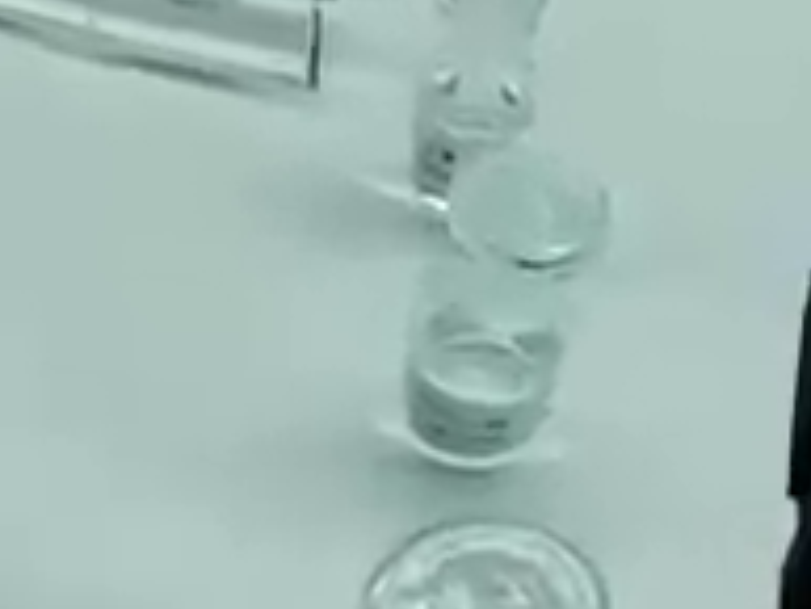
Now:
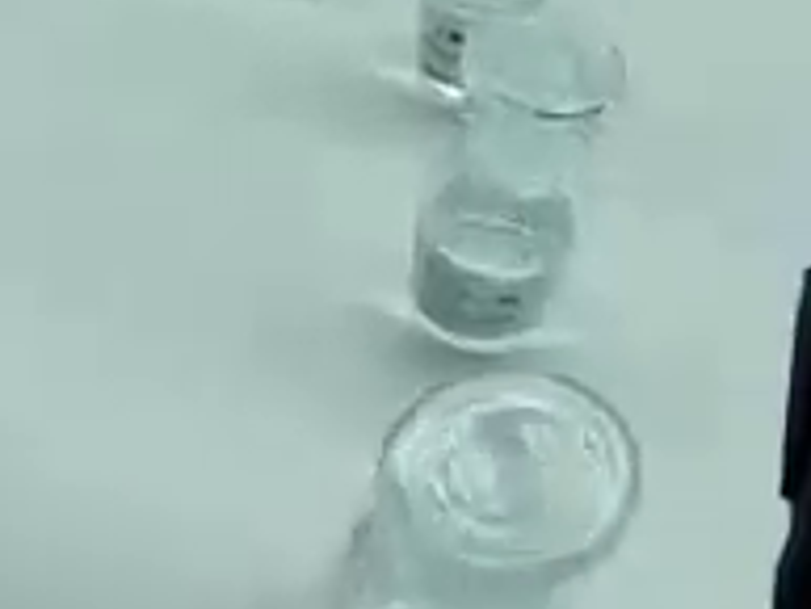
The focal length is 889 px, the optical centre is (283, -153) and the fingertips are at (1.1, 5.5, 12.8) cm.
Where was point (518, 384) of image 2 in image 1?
[500, 531]
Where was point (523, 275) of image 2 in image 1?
[511, 399]
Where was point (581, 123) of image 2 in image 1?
[566, 267]
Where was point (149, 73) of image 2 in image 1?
[142, 187]
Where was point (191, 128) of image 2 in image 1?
[184, 243]
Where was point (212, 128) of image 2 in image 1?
[205, 244]
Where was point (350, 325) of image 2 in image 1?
[339, 442]
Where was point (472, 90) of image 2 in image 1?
[462, 216]
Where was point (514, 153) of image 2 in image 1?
[501, 292]
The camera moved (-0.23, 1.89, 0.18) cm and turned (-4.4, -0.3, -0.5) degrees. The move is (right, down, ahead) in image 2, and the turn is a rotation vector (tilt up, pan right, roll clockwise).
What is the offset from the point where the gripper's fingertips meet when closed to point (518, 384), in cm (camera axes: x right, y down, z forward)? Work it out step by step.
Match in image 1: (500, 531)
Lens distortion: too large to triangulate
Depth ≈ 11.3 cm
Right of the camera ≈ 3.5 cm
Down from the camera ≈ 8.1 cm
Offset = (right, down, depth) - fingertips = (3.5, 8.1, 11.3) - (1.1, 5.5, 12.8) = (2.4, 2.6, -1.5) cm
Would the fingertips close on that exact spot? no
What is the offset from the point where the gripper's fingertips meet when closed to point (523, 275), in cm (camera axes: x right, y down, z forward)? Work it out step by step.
Match in image 1: (511, 399)
Lens distortion: too large to triangulate
Depth ≈ 19.8 cm
Right of the camera ≈ 6.0 cm
Down from the camera ≈ 10.7 cm
Offset = (right, down, depth) - fingertips = (6.0, 10.7, 19.8) - (1.1, 5.5, 12.8) = (4.9, 5.2, 7.0) cm
Would the fingertips close on that exact spot? no
